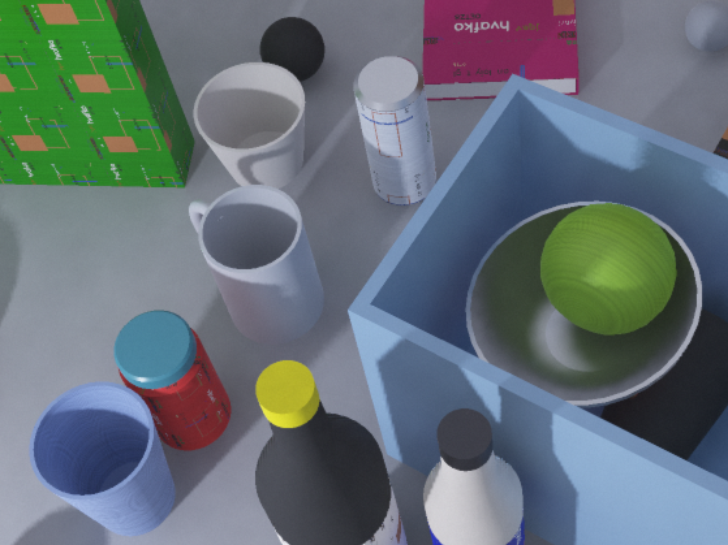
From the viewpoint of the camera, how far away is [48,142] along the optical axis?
1053mm

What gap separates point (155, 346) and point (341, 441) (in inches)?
8.66

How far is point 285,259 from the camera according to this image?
914 mm

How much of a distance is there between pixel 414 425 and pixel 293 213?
7.58 inches

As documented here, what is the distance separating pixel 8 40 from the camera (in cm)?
94.4

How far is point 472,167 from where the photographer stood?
2.658ft

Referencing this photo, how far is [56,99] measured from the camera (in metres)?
1.000

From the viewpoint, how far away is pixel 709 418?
86.3 centimetres

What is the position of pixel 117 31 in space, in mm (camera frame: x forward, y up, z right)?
(921, 173, -177)

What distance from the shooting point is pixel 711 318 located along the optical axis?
86.9 centimetres

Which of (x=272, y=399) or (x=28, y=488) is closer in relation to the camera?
(x=272, y=399)

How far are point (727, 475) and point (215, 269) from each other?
0.392 meters

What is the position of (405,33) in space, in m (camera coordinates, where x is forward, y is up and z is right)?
(1.150, 0.215, 0.037)

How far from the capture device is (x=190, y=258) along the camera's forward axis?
105.4 centimetres

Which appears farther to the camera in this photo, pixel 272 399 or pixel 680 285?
pixel 680 285

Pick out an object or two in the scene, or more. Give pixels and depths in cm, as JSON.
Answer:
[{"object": "can", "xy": [396, 129], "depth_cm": 96.1}, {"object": "ball", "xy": [293, 47], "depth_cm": 109.0}, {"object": "jar", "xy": [173, 379], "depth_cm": 86.9}, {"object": "cup", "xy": [253, 121], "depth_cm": 109.7}]

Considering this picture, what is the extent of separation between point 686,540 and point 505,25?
1.718ft
